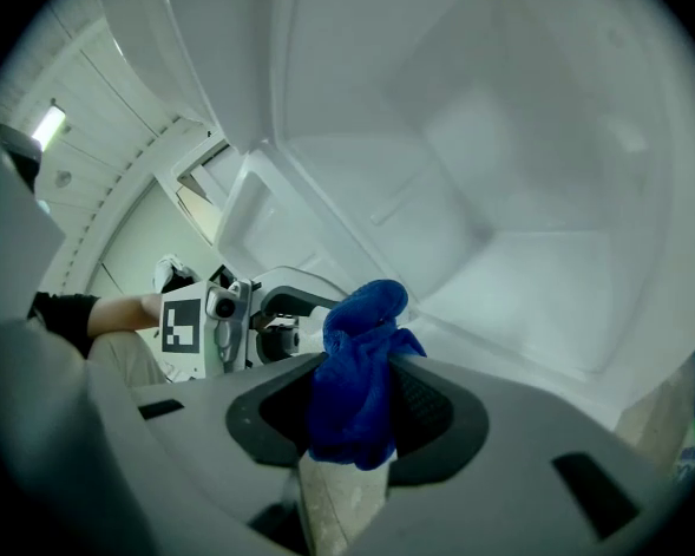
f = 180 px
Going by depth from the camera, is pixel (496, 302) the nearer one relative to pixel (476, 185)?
Yes
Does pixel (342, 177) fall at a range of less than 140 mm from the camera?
No
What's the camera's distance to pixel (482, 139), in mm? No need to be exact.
152 mm or so.
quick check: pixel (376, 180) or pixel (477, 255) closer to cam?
I'd say pixel (376, 180).
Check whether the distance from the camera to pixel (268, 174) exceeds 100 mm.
Yes
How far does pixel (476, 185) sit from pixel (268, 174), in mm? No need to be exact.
Around 287 mm, point to point.
